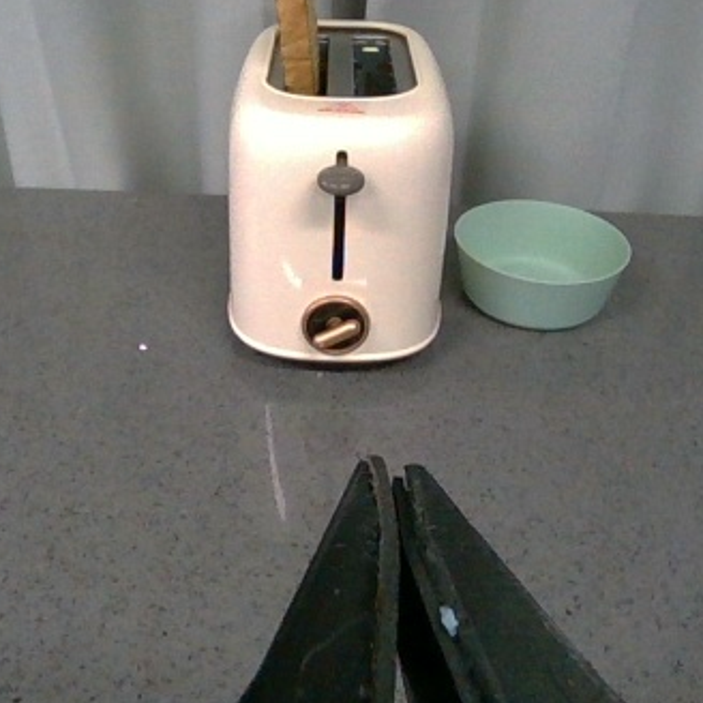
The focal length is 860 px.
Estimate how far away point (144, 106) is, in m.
0.733
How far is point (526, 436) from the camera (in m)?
0.485
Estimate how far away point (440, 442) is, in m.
0.480
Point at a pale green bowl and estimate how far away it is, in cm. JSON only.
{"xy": [545, 262], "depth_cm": 64.9}
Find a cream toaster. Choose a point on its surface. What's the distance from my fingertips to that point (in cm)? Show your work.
Where the fingertips would meet: at (382, 492), depth ~ 10.2 cm
Cream toaster: at (339, 172), depth ~ 43.4 cm
Forward = object depth - fingertip depth = 43.4 - 10.2 = 33.2 cm
Right of the fingertips ~ 0.7 cm
Down from the fingertips ~ -9.2 cm
Straight-line distance = sqrt(forward**2 + right**2 + down**2) = sqrt(33.2**2 + 0.7**2 + (-9.2)**2) = 34.5 cm
